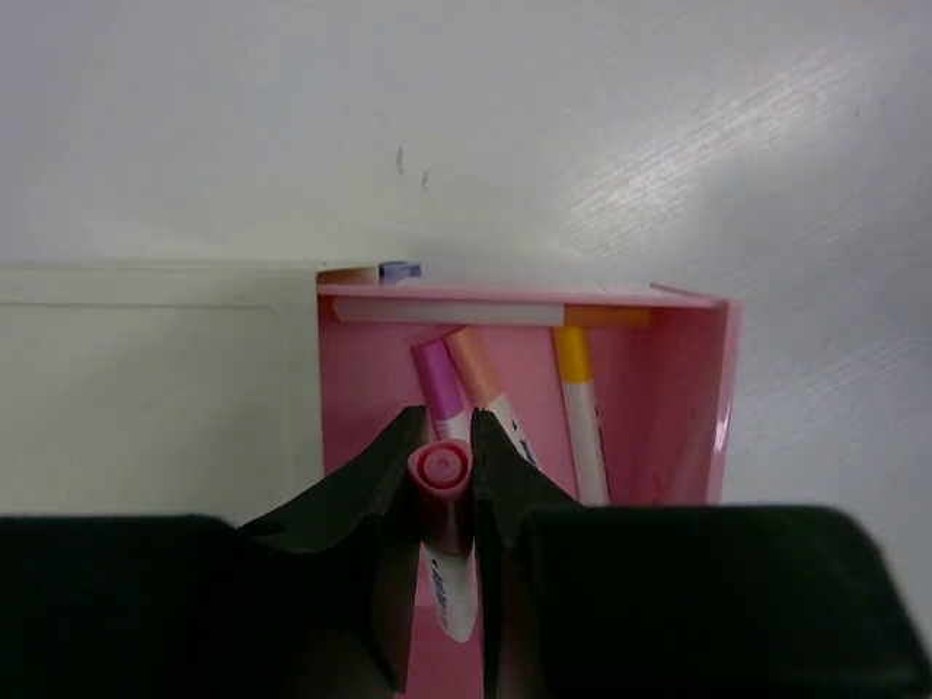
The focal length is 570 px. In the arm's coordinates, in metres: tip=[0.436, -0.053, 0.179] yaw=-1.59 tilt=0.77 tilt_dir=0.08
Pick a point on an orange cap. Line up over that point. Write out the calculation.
Orange cap: pixel (476, 372)
Going straight down, the gripper lands at: (472, 377)
Gap right in the image ≈ 0.002 m
Gap up in the image ≈ 0.002 m
Image right, in the arm's axes = (cos(yaw), sin(yaw)) = (cos(-1.59), sin(-1.59)) = (-0.019, -1.000)
Image up, in the arm's axes = (-sin(yaw), cos(yaw)) = (1.000, -0.019)
Move = gap right × image right + gap up × image up = 0.002 × (-0.019, -1.000) + 0.002 × (1.000, -0.019) = (0.002, -0.002) m
Target = tip + move = (0.436, -0.053) + (0.002, -0.002) = (0.438, -0.055) m
Distance to move = √(0.002² + (-0.002)²) = 0.003 m
Lined up to begin with (within 0.02 m)? 0.003 < 0.02, so yes
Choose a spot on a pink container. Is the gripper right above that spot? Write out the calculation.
Pink container: pixel (664, 370)
Going straight down, the gripper lands at: (472, 377)
Gap right in the image ≈ 0.069 m
Gap up in the image ≈ 0.005 m
Image right, in the arm's axes = (cos(yaw), sin(yaw)) = (cos(-1.59), sin(-1.59)) = (-0.019, -1.000)
Image up, in the arm's axes = (-sin(yaw), cos(yaw)) = (1.000, -0.019)
Move = gap right × image right + gap up × image up = 0.069 × (-0.019, -1.000) + 0.005 × (1.000, -0.019) = (0.004, -0.069) m
Target = tip + move = (0.436, -0.053) + (0.004, -0.069) = (0.440, -0.122) m
Distance to move = √(0.004² + (-0.069)²) = 0.069 m
Lined up (within 0.02 m)? 0.069 ≥ 0.02, so no
